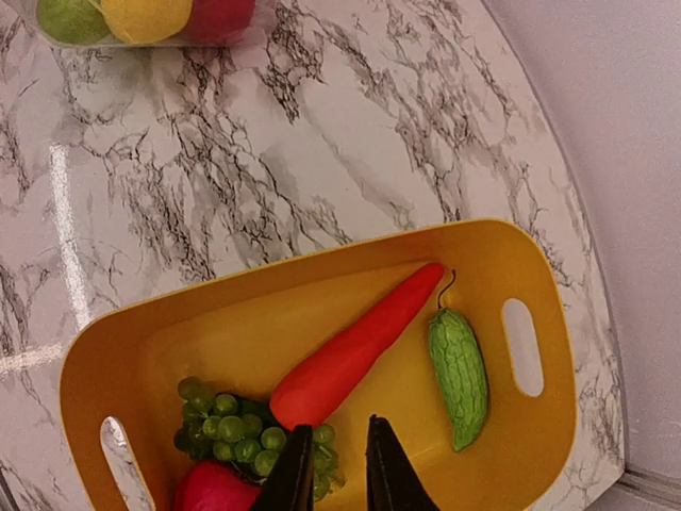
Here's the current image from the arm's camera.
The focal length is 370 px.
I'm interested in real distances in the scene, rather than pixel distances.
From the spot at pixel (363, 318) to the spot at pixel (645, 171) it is 36.0 centimetres.
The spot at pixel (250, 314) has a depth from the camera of 28.1 centimetres.
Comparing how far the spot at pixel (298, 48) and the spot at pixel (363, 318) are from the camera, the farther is the spot at pixel (298, 48).
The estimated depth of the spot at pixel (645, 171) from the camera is 30.1 centimetres.
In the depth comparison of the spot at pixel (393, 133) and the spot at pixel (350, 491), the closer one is the spot at pixel (350, 491).
